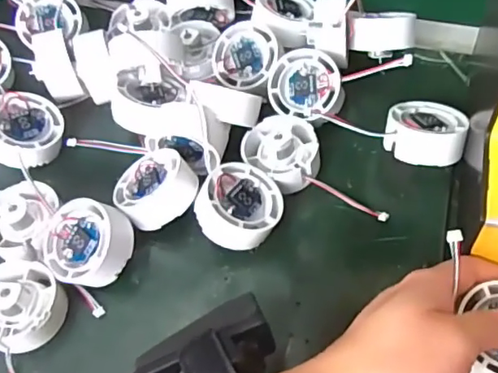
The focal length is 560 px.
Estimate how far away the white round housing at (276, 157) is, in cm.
40.3
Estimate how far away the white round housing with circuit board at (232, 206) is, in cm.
37.4
